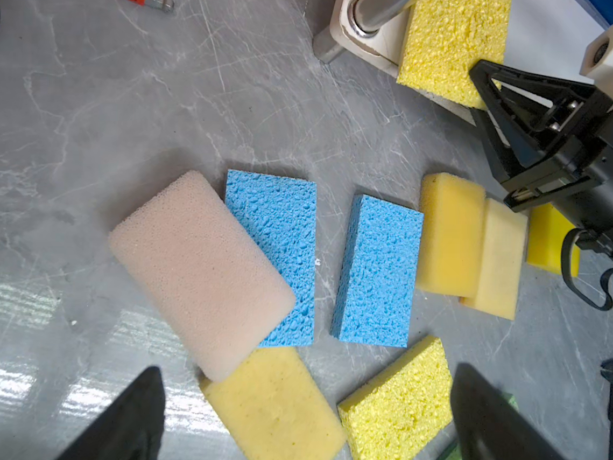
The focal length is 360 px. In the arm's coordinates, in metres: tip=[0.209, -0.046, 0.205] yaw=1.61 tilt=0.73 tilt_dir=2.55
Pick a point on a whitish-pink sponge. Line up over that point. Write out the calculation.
Whitish-pink sponge: at (184, 247)
Spot straight below the gripper: (191, 290)
Gap right in the image: about -0.005 m
Gap up in the image: about 0.025 m
Image right, in the arm's axes = (cos(yaw), sin(yaw)) = (cos(1.61), sin(1.61)) = (-0.039, 0.999)
Image up, in the arm's axes = (-sin(yaw), cos(yaw)) = (-0.999, -0.039)
Move = gap right * image right + gap up * image up = -0.005 * (-0.039, 0.999) + 0.025 * (-0.999, -0.039) = (-0.025, -0.006) m
Target = tip + move = (0.209, -0.046) + (-0.025, -0.006) = (0.184, -0.052) m
Length of the move = sqrt((-0.025)^2 + (-0.006)^2) = 0.026 m
Lined up before the move (within 0.02 m)? 0.026 >= 0.02, so no
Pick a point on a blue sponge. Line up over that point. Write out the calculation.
Blue sponge: at (385, 229)
Spot straight below the gripper: (191, 290)
Gap right in the image: about 0.178 m
Gap up in the image: about 0.032 m
Image right, in the arm's axes = (cos(yaw), sin(yaw)) = (cos(1.61), sin(1.61)) = (-0.039, 0.999)
Image up, in the arm's axes = (-sin(yaw), cos(yaw)) = (-0.999, -0.039)
Move = gap right * image right + gap up * image up = 0.178 * (-0.039, 0.999) + 0.032 * (-0.999, -0.039) = (-0.039, 0.177) m
Target = tip + move = (0.209, -0.046) + (-0.039, 0.177) = (0.170, 0.131) m
Length of the move = sqrt((-0.039)^2 + 0.177^2) = 0.181 m
Lined up before the move (within 0.02 m)? 0.181 >= 0.02, so no
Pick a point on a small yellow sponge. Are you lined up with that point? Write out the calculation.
Small yellow sponge: at (395, 413)
Spot straight below the gripper: (191, 290)
Gap right in the image: about 0.188 m
Gap up in the image: about -0.122 m
Image right, in the arm's axes = (cos(yaw), sin(yaw)) = (cos(1.61), sin(1.61)) = (-0.039, 0.999)
Image up, in the arm's axes = (-sin(yaw), cos(yaw)) = (-0.999, -0.039)
Move = gap right * image right + gap up * image up = 0.188 * (-0.039, 0.999) + (-0.122) * (-0.999, -0.039) = (0.115, 0.193) m
Target = tip + move = (0.209, -0.046) + (0.115, 0.193) = (0.324, 0.147) m
Length of the move = sqrt(0.115^2 + 0.193^2) = 0.225 m
Lined up (within 0.02 m)? 0.225 >= 0.02, so no
